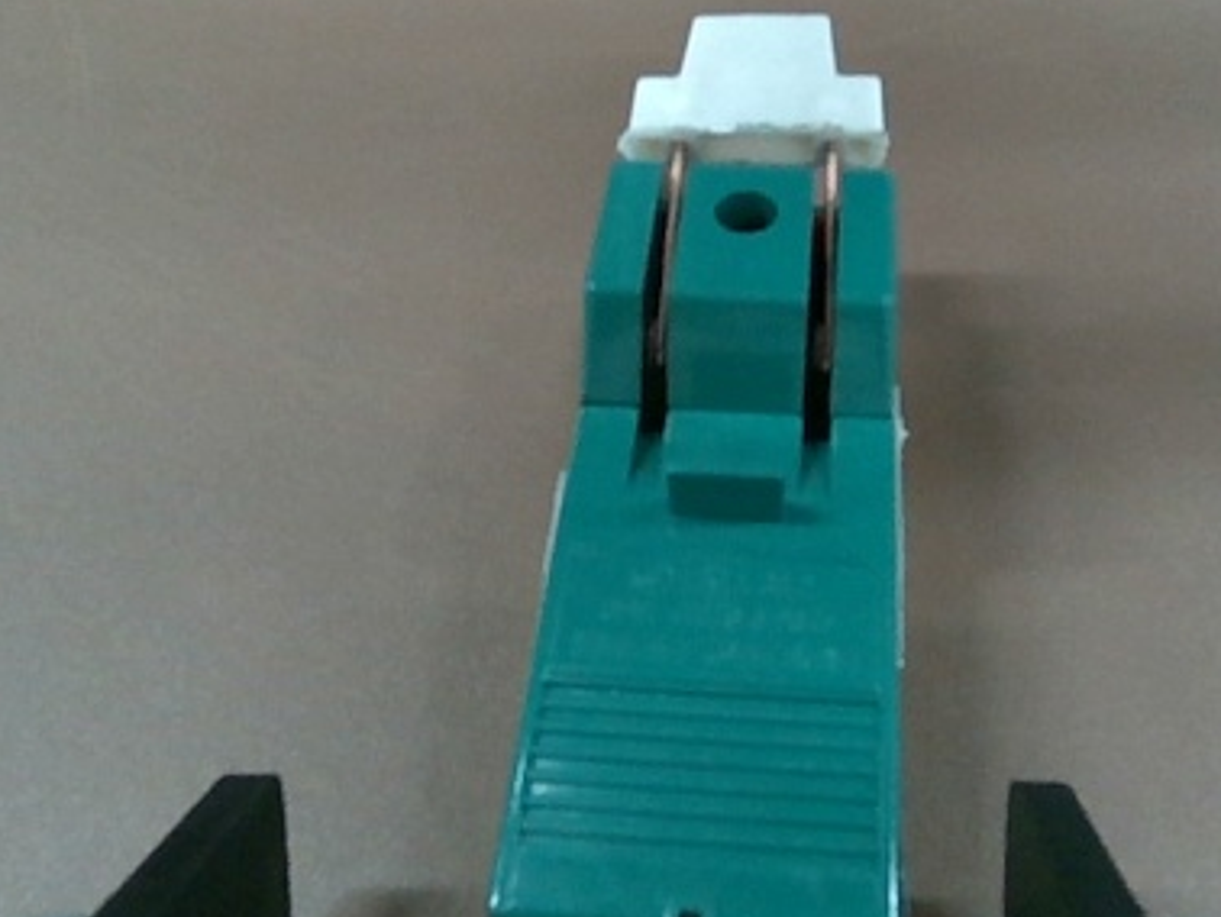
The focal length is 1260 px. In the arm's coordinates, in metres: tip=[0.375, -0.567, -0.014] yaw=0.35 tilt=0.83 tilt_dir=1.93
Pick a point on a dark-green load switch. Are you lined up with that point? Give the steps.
Dark-green load switch: at (702, 805)
Spot straight below the gripper: (645, 855)
Error right in the image ≈ 0.009 m
Error up in the image ≈ -0.008 m, after correcting for the viewing angle (in raw pixels, the point is above the landing spot)
Image right, in the arm's axes = (cos(yaw), sin(yaw)) = (cos(0.35), sin(0.35)) = (0.939, 0.343)
Image up, in the arm's axes = (-sin(yaw), cos(yaw)) = (-0.343, 0.939)
Move = error right · image right + error up · image up = 0.009 · (0.939, 0.343) + (-0.008) · (-0.343, 0.939) = (0.011, -0.004) m
Goal = tip + move = (0.375, -0.567) + (0.011, -0.004) = (0.386, -0.571) m
Distance to move = √(0.011² + (-0.004)²) = 0.012 m
Lined up (within 0.02 m)? 0.012 < 0.02, so yes
